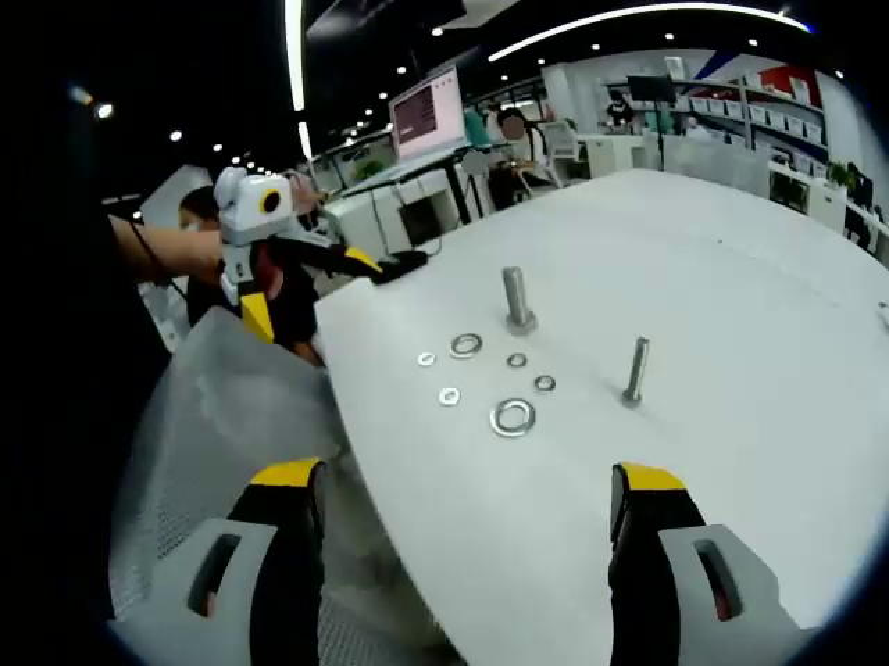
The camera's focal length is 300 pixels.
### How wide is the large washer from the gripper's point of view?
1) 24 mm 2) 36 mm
2

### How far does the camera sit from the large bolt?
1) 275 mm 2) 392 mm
1

